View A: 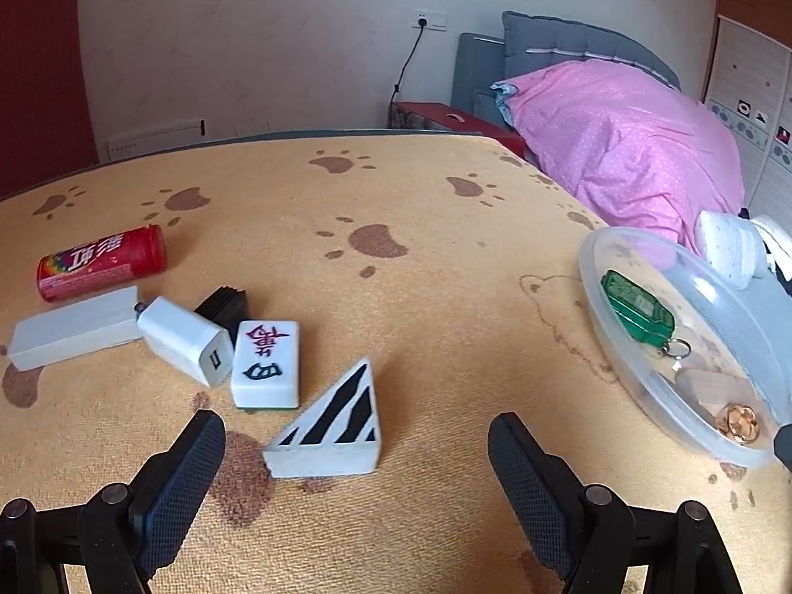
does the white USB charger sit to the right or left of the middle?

Left

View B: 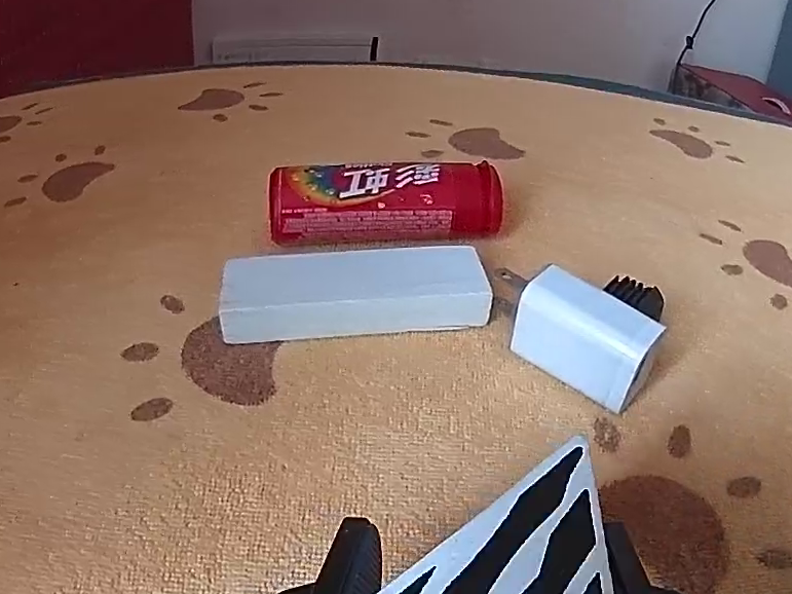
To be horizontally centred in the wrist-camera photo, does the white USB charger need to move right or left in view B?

Left

